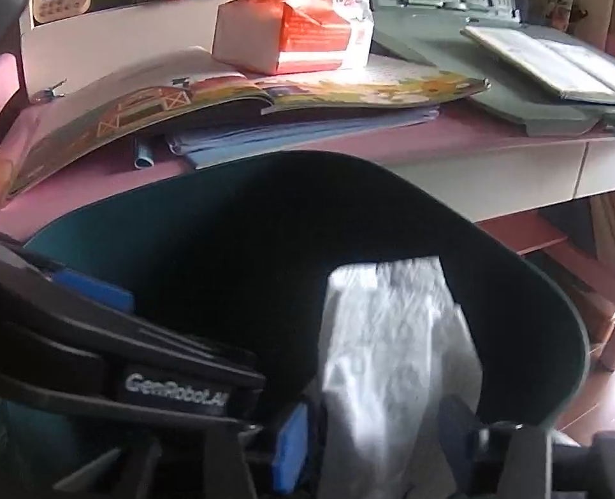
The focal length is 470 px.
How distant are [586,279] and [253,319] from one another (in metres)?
1.037

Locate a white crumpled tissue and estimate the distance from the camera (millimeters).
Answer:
[394,372], 128 millimeters

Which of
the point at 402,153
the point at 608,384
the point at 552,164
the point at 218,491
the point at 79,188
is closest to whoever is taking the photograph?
the point at 218,491

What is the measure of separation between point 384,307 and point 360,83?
30.0 cm

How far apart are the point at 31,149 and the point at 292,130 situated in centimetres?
21.0

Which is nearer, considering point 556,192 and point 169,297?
point 169,297

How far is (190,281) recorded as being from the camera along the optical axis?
294 millimetres

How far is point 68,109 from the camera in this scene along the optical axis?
39.7 centimetres

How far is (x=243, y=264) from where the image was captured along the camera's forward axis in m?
0.308

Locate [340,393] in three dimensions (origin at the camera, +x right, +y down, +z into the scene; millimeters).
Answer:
(8, 39, 126)

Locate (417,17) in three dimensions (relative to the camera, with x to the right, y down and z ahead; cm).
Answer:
(14.4, -33.6, 61.0)

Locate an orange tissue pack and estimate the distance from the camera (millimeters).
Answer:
[294, 30], 358 millimeters

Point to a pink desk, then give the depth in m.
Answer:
(325,148), 0.311 m

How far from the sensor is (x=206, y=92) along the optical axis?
30.7cm

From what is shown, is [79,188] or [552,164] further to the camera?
[552,164]

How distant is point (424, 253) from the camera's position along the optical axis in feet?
0.844

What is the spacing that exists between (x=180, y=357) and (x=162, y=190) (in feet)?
0.557

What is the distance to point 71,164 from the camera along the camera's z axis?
0.289 meters

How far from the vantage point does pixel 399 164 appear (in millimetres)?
334

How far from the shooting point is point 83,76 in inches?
20.02

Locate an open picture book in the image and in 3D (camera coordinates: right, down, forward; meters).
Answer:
(234, 101), at (-0.049, -0.097, 0.299)
